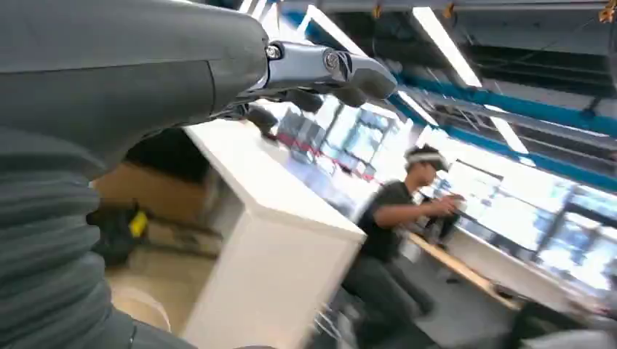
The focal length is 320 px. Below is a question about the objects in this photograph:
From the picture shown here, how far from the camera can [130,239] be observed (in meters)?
0.486

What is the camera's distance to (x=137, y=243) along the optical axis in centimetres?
49.9

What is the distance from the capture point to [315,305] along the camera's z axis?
18.40 inches
